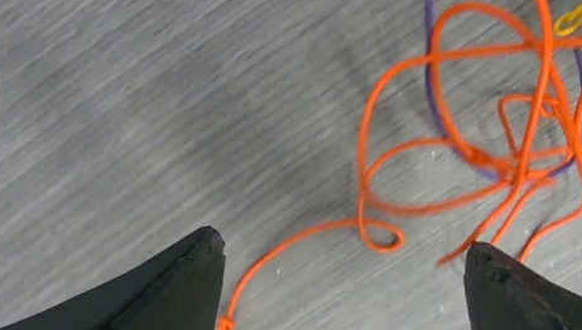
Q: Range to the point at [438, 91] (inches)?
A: 7.0 inches
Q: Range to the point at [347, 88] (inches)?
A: 7.0 inches
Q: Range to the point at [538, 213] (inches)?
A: 7.5 inches
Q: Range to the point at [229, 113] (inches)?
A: 7.1 inches
